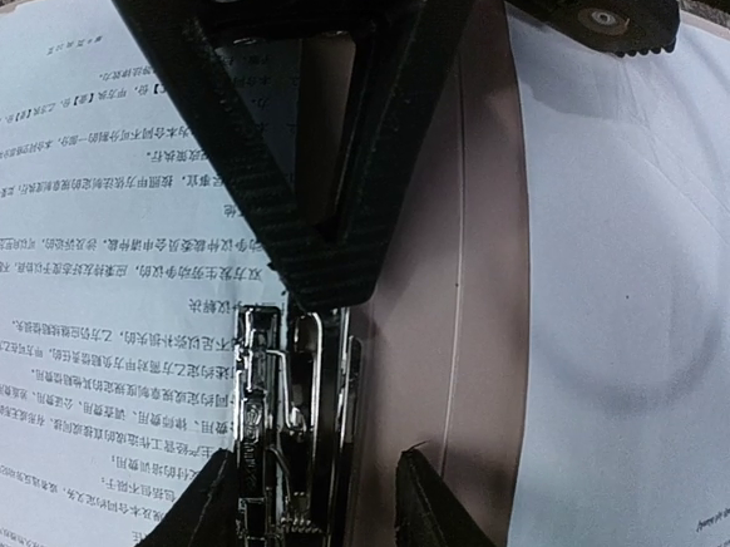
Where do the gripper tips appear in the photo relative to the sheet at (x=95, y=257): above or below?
below
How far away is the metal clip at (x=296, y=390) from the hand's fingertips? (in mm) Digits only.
21
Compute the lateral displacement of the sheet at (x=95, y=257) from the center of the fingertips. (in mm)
left by 63
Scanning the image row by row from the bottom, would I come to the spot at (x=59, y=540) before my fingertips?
yes
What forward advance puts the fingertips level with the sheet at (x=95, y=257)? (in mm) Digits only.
37
